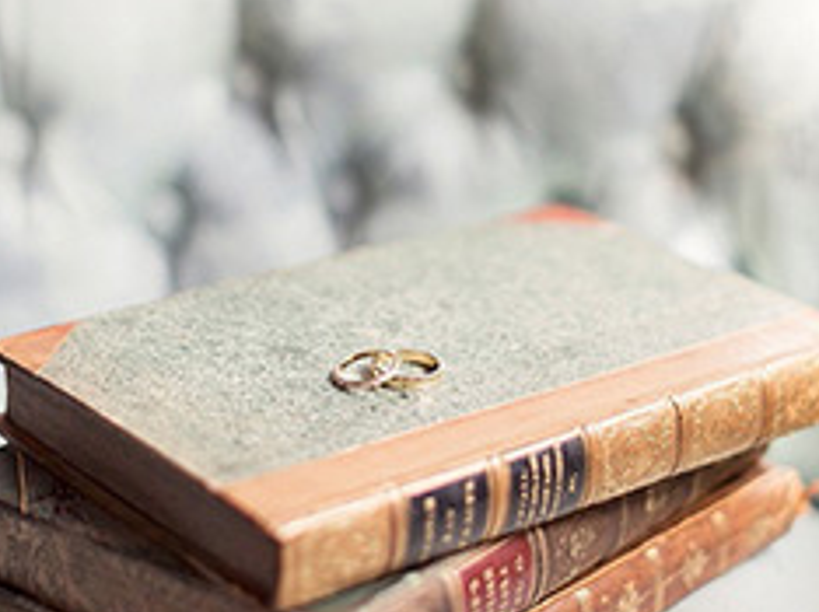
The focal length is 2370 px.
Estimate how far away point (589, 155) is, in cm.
80.6
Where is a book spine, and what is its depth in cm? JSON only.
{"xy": [579, 470], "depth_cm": 60.4}
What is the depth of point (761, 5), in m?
0.790
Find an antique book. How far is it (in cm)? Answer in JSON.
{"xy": [425, 452], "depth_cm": 58.5}
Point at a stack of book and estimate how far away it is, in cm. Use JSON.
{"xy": [386, 487], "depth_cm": 56.8}
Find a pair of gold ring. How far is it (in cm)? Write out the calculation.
Position in the image: (386, 368)
Opposite edges: (330, 375), (442, 368)
Apparent span = √((442 − 330)² + (375 − 368)²) = 112 px
Real span ≈ 3.0 cm
Distance from the camera = focal length × real span / apparent span = 2370 × 3.0 / 112 = 63.5 cm
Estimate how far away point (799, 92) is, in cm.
76.9
